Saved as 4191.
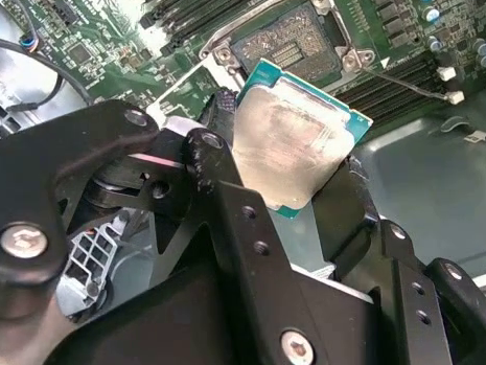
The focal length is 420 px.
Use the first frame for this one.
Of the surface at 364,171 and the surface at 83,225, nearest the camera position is the surface at 83,225.
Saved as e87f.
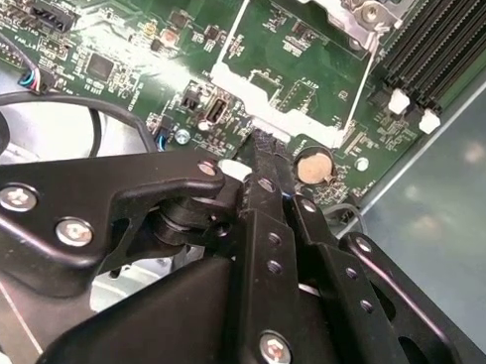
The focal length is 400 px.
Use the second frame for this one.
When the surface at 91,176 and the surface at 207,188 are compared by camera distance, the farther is the surface at 207,188.
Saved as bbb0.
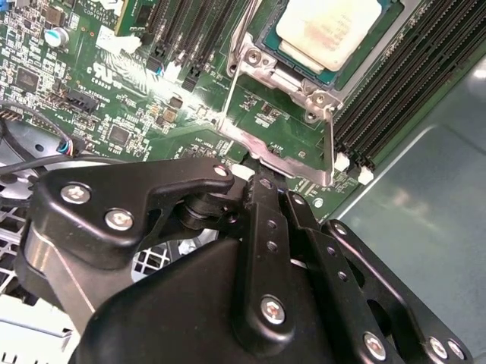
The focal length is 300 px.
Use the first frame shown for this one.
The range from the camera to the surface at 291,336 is 6 cm.
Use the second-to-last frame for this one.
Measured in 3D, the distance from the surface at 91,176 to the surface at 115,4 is 12 cm.
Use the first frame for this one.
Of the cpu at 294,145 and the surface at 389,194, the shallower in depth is the cpu at 294,145.
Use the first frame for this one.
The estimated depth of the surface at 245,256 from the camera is 7 cm.
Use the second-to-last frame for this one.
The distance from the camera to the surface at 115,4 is 17 cm.
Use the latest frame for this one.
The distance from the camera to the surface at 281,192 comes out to 13 cm.
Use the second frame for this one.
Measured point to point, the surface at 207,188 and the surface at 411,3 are 13 cm apart.
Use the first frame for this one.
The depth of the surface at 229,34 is 27 cm.
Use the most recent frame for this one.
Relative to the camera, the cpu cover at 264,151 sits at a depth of 16 cm.
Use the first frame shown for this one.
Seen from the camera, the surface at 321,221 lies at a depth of 14 cm.
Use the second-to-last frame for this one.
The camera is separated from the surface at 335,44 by 19 cm.
